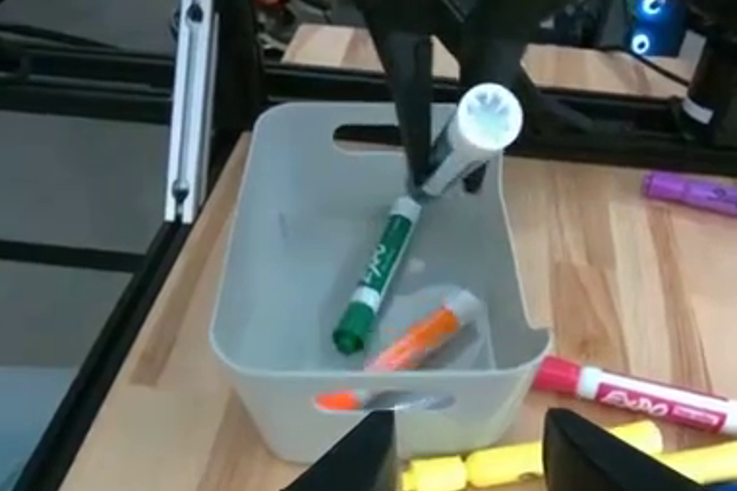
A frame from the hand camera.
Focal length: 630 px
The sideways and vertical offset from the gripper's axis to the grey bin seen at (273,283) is 94 mm left and 41 mm down.
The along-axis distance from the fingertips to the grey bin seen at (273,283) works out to 251 mm.
